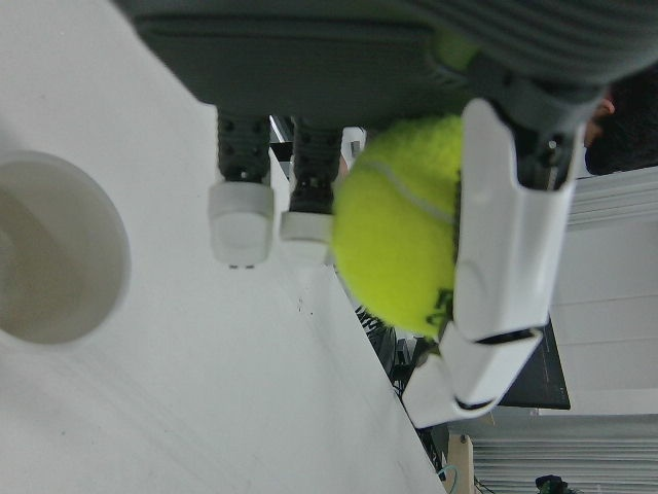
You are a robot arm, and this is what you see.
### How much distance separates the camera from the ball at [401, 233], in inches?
Approx. 4.3 in

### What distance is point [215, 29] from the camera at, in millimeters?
Approx. 80 mm

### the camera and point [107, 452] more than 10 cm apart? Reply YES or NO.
YES

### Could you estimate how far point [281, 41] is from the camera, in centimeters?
Approx. 8.2 cm

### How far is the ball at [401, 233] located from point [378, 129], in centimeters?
Approx. 2.7 cm

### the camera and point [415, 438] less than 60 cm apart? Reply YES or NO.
NO

